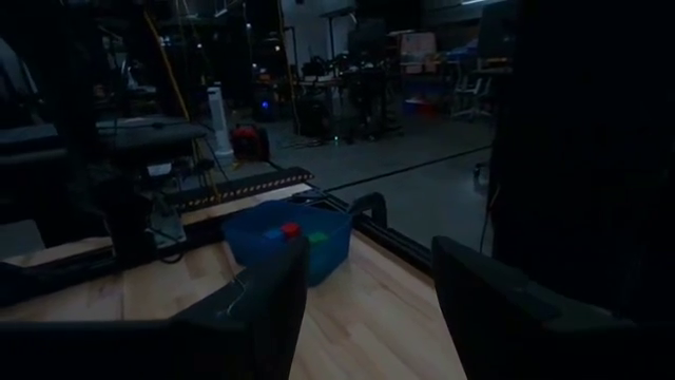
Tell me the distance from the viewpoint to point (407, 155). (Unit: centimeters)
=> 402.0 centimeters.
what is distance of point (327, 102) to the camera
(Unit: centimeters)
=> 497.6 centimeters.
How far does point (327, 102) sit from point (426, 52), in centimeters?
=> 189.3 centimeters.
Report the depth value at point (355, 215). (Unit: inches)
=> 25.9 inches.
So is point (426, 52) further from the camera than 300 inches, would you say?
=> No.
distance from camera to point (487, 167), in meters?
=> 3.352 meters.
